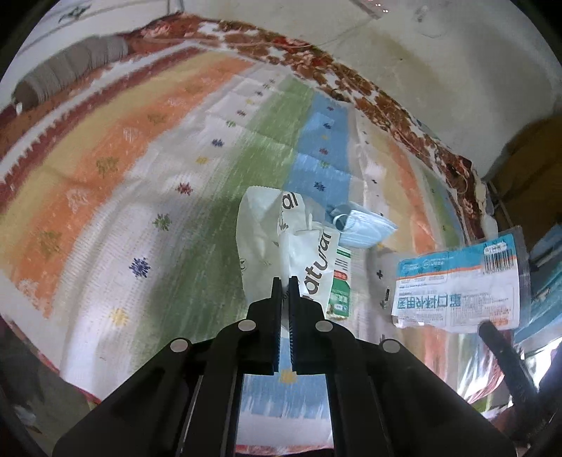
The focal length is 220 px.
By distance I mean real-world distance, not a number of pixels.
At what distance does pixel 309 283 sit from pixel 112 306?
19.1cm

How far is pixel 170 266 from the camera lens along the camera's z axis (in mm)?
203

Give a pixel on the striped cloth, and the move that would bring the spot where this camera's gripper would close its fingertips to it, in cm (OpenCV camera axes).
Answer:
(141,197), offset (-17.3, -7.7, 8.8)

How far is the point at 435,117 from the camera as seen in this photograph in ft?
2.60

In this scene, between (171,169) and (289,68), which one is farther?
(289,68)

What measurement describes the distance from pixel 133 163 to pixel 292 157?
261mm

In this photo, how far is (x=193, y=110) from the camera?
32.7 cm

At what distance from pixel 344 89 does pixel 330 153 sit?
49.0 centimetres

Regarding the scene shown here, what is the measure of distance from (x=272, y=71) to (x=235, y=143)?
1.395ft

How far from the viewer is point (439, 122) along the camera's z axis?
798 millimetres

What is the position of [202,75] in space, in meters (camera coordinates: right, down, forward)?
(-0.202, -0.389, 0.402)

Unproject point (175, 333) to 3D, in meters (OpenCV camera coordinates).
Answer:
(-0.105, 0.097, 0.174)

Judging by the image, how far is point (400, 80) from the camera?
717 millimetres

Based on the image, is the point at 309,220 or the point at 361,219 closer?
the point at 309,220

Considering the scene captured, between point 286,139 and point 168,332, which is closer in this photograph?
point 168,332

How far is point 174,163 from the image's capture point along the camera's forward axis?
262 millimetres

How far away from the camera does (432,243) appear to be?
455 mm

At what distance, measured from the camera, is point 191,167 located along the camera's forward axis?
27.0 cm

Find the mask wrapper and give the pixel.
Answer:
(457, 285)
